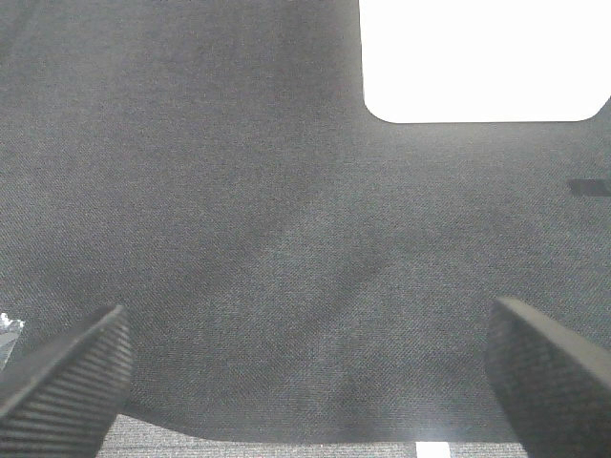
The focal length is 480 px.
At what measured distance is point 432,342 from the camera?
1.075ft

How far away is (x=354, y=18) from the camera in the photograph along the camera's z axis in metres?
0.523

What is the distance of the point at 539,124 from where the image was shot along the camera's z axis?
43.1 cm

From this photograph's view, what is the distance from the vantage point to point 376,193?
0.396 meters

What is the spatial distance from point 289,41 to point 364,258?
26.7 centimetres

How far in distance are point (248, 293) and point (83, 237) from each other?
0.144 m

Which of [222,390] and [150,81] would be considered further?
[150,81]

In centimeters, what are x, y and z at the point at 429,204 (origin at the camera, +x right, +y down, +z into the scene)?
(10.0, -0.6, 38.8)

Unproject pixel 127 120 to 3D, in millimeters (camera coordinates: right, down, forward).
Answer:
(-167, -86, 451)

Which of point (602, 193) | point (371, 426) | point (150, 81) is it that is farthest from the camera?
point (150, 81)

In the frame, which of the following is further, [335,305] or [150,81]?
[150,81]

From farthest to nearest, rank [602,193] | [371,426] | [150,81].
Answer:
1. [150,81]
2. [602,193]
3. [371,426]

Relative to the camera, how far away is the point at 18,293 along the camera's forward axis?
35.7cm

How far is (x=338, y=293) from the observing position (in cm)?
34.9

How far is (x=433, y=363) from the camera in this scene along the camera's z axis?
32.0 cm

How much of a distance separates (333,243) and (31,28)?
1.403 ft

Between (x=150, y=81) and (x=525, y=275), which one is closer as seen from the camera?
(x=525, y=275)

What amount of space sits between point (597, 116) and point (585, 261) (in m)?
0.155

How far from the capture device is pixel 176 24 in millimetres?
529

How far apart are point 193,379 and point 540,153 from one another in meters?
0.333

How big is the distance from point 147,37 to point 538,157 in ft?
1.342

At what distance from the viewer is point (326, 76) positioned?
0.474 metres

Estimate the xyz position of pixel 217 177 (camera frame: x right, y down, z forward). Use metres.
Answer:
(-0.076, -0.030, 0.411)
